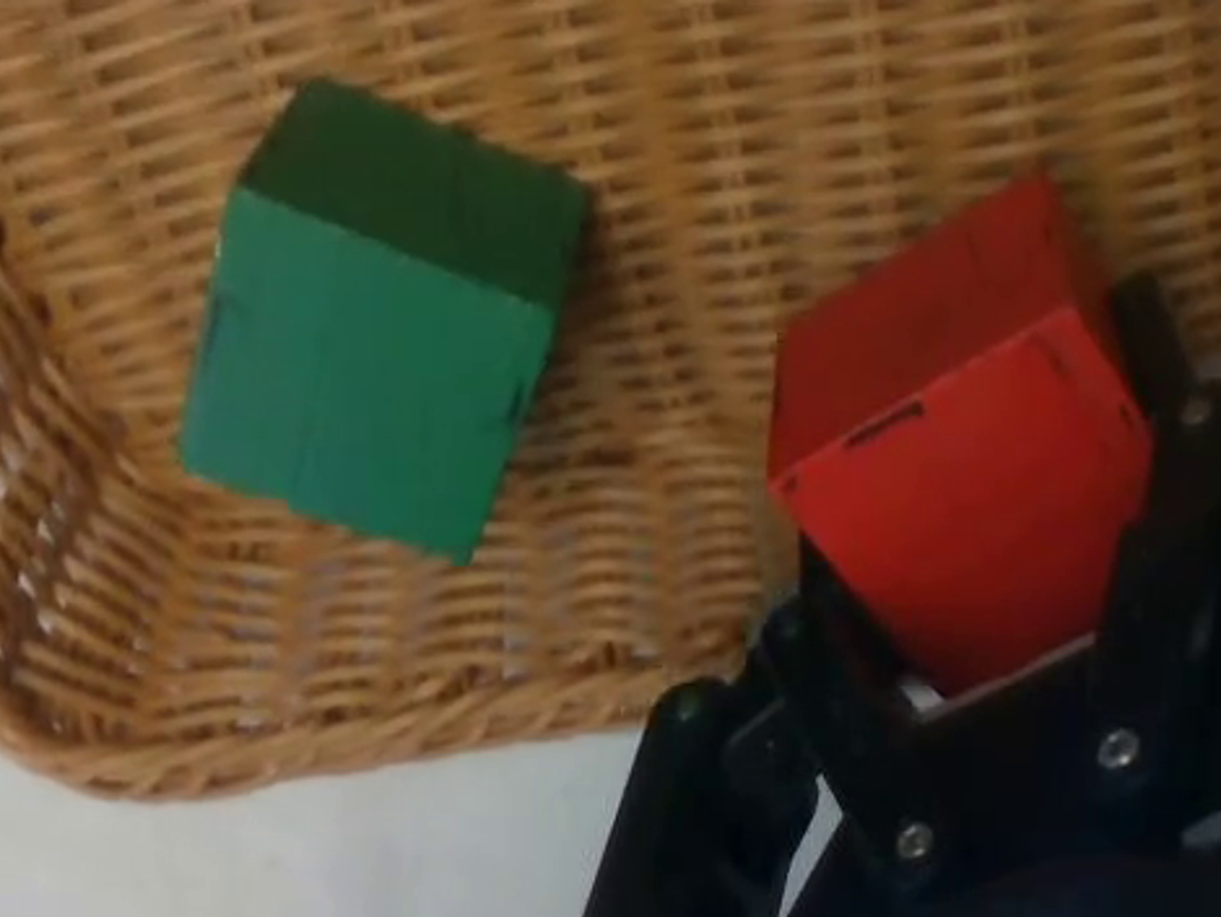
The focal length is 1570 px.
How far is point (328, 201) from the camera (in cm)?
23.3
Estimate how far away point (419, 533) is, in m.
0.258
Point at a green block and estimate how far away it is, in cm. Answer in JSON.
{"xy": [396, 253], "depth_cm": 23.1}
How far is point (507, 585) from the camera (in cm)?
30.1
